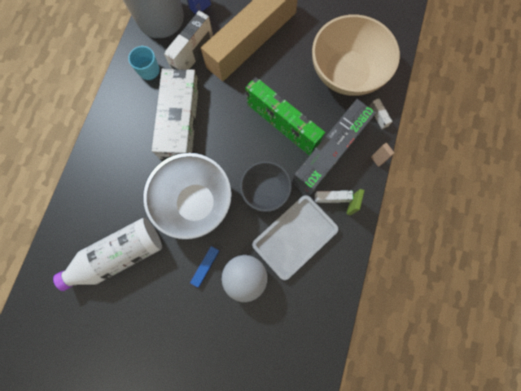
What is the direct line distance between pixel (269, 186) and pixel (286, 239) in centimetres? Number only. 10
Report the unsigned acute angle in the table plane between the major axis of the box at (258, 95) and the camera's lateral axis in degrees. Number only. 41
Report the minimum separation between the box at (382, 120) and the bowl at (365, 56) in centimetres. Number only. 2
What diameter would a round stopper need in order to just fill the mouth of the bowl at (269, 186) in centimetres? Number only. 8
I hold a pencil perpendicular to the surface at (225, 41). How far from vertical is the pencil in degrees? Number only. 0
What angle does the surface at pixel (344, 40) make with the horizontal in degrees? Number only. 50
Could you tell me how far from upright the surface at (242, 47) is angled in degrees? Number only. 0
